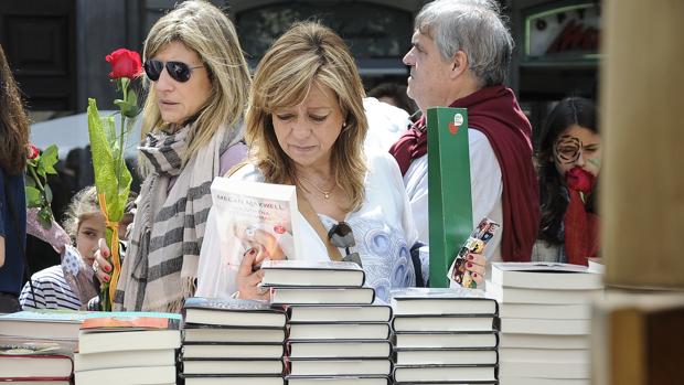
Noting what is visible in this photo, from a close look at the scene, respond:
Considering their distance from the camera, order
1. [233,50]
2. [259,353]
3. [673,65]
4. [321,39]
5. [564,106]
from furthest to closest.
1. [564,106]
2. [233,50]
3. [321,39]
4. [259,353]
5. [673,65]

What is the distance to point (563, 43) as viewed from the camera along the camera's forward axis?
55.1 ft

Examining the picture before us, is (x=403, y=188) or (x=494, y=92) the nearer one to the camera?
(x=403, y=188)

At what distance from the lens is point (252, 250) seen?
527 centimetres

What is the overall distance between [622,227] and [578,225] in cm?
713

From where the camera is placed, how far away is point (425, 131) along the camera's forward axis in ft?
25.3

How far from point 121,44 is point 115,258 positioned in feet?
28.7

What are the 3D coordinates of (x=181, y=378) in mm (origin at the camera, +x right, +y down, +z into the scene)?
(-319, 371, 4789)

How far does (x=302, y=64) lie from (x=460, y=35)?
205cm

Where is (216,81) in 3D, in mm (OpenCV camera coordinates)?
(-382, -340, 7355)

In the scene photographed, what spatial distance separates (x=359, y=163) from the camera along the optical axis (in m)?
6.14

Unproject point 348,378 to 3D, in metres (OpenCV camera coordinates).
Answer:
(0.01, 0.38, 4.87)

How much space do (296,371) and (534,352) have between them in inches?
21.6

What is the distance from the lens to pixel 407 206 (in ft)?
20.2

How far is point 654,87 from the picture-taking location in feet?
5.49

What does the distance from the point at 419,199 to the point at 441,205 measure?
1570 millimetres

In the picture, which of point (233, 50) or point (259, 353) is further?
point (233, 50)

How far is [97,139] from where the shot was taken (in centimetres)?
729

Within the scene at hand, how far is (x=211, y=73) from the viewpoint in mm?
7375

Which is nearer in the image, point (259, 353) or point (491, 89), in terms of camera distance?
point (259, 353)

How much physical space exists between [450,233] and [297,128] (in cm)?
47

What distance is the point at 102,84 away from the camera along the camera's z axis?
15.9 meters

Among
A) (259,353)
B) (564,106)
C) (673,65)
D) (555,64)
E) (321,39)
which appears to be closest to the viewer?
(673,65)
